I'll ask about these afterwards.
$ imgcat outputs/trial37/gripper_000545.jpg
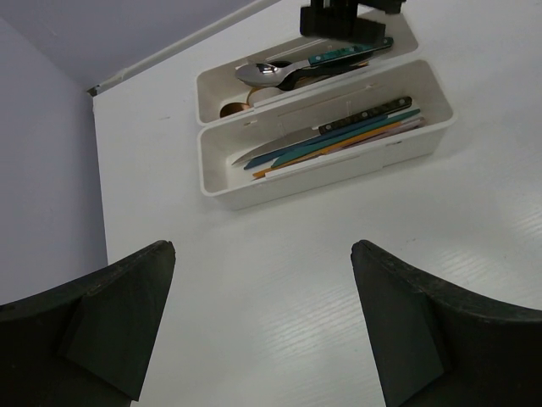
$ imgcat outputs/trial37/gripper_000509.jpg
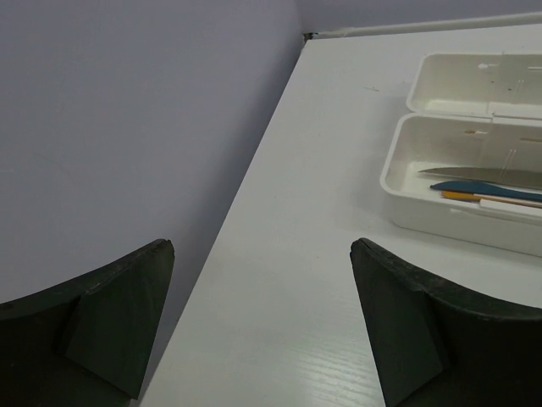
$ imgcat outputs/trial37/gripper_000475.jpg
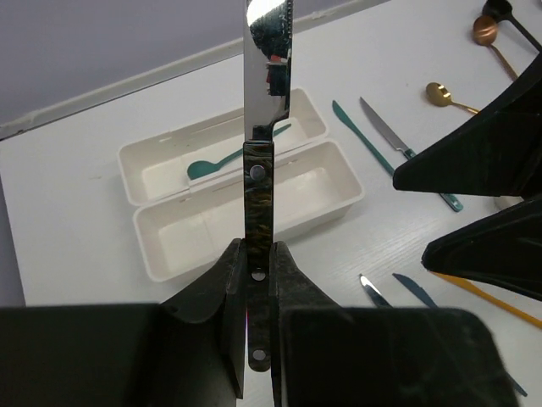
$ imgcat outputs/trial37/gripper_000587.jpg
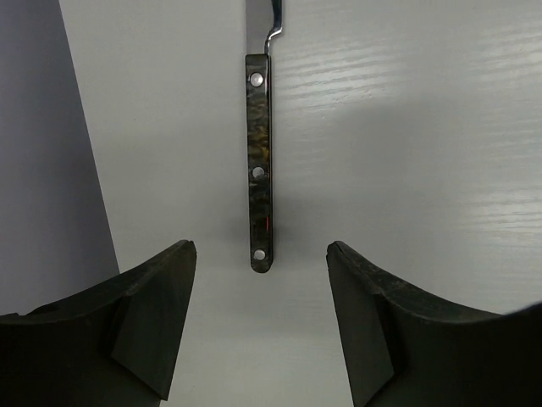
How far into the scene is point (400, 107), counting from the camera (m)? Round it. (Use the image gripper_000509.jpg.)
Roughly 0.41 metres from the viewpoint.
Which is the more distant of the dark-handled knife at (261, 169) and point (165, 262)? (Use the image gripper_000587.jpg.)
That would be the dark-handled knife at (261, 169).
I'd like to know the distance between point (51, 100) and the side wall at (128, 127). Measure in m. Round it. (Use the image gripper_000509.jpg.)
Roughly 0.07 metres.
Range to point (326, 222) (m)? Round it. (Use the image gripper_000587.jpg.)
0.18 metres or so.
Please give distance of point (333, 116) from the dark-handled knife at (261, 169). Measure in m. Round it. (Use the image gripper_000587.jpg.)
~0.04 metres
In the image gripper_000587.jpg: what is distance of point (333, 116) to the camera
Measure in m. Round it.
I'd estimate 0.16 metres.
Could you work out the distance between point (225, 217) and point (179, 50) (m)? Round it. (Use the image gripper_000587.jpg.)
Best guess: 0.09 metres.
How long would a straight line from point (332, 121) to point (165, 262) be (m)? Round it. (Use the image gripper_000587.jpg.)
Around 0.10 metres, point to point.
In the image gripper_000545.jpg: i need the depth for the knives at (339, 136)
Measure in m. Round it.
Estimated at 0.41 metres.
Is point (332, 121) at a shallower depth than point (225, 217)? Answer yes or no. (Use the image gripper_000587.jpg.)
yes
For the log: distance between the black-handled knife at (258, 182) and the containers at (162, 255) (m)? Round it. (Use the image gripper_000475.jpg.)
About 0.33 metres.
